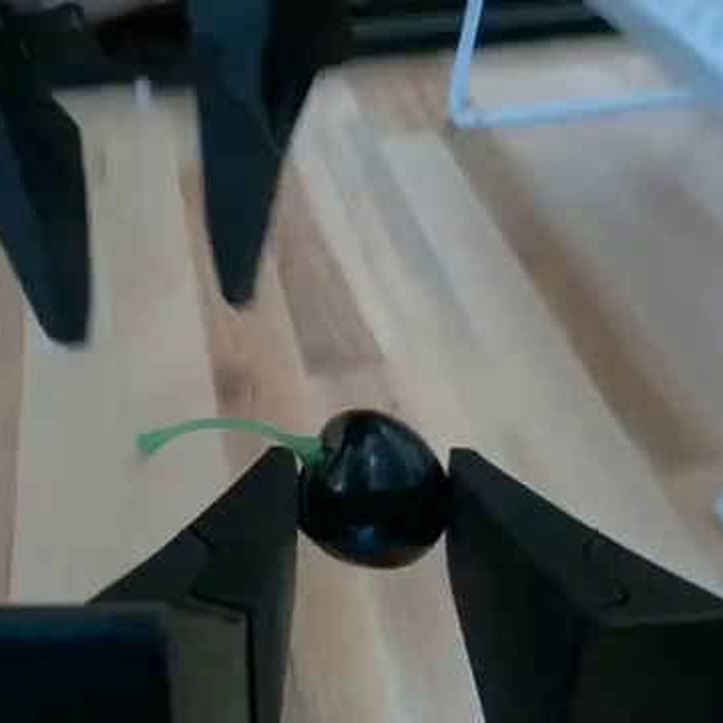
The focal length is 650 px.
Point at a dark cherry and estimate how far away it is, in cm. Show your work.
Location: (374, 485)
Edges: (374, 410), (374, 567)
Apparent span = 567 - 410 = 157 px
True span: about 2.3 cm
Distance from the camera = focal length * true span / apparent span = 650 * 2.3 / 157 = 9.5 cm
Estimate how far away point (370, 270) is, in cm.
35.0
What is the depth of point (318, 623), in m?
0.235
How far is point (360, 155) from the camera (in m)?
0.417
